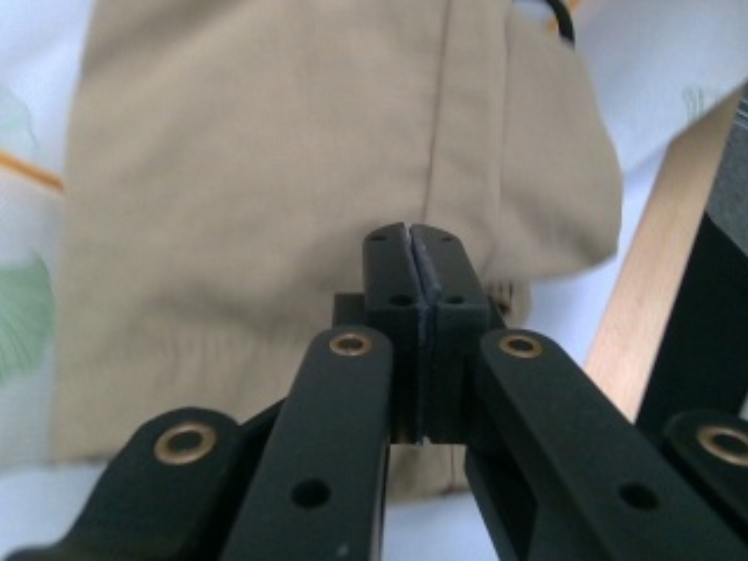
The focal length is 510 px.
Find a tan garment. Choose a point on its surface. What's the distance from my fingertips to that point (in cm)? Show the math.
Where the fingertips would meet: at (416, 289), depth ~ 11.2 cm
Tan garment: at (262, 176), depth ~ 10.6 cm
Ahead = object depth - fingertip depth = 10.6 - 11.2 = -0.6 cm
Right of the fingertips ~ -3.3 cm
Down from the fingertips ~ -2.4 cm
Distance = sqrt(ahead**2 + right**2 + down**2) = sqrt((-0.6)**2 + (-3.3)**2 + (-2.4)**2) = 4.1 cm
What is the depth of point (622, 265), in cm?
21.3
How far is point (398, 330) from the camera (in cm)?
8.1
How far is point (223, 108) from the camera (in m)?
0.110
